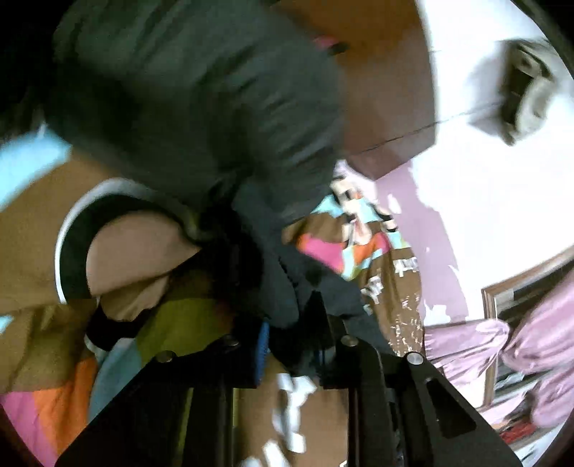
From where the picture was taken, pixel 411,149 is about 39.4 in away.
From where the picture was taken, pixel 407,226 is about 46.5 in away.
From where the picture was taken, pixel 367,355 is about 2.6 in away.
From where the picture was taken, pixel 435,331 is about 40.1 in away.
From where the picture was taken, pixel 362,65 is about 14.9 in away.
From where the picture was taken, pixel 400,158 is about 42.5 in away.
